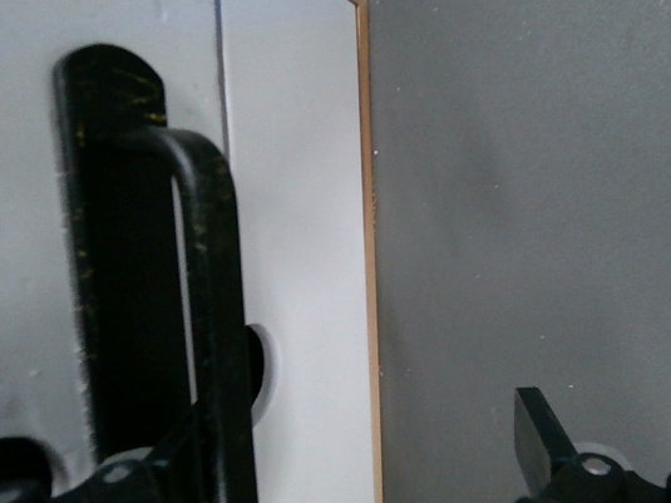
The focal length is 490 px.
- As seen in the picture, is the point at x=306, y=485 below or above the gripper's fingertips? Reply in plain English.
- The point at x=306, y=485 appears below the gripper's fingertips in the picture.
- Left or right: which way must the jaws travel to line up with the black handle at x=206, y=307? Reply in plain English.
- Measured against the claw, the black handle at x=206, y=307 lies left.
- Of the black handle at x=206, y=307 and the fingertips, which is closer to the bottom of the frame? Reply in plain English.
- The fingertips are closer to the bottom edge than the black handle at x=206, y=307.
